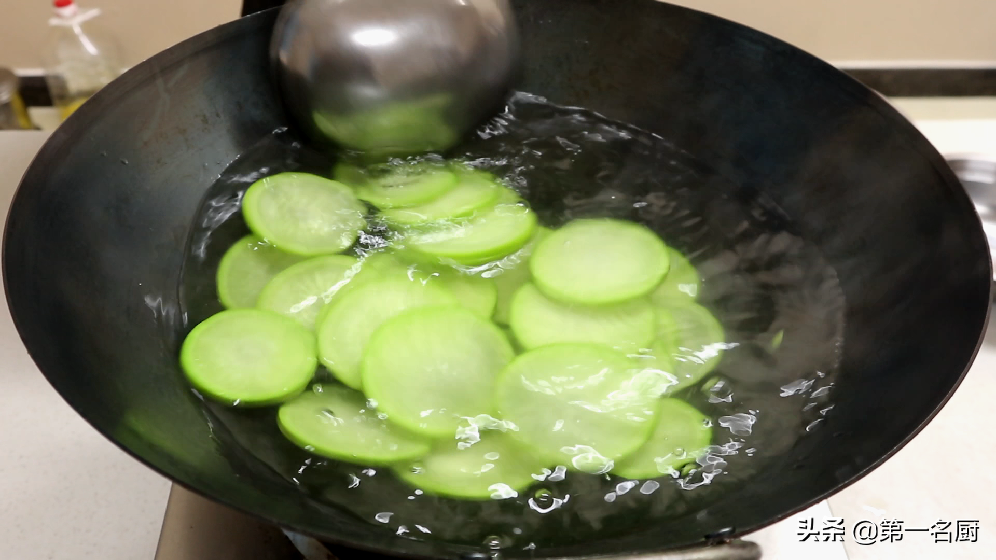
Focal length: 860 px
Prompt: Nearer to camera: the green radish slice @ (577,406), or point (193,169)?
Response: green radish slice @ (577,406)

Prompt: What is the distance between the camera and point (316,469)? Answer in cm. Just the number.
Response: 31.7

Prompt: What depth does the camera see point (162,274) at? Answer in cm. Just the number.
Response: 37.6

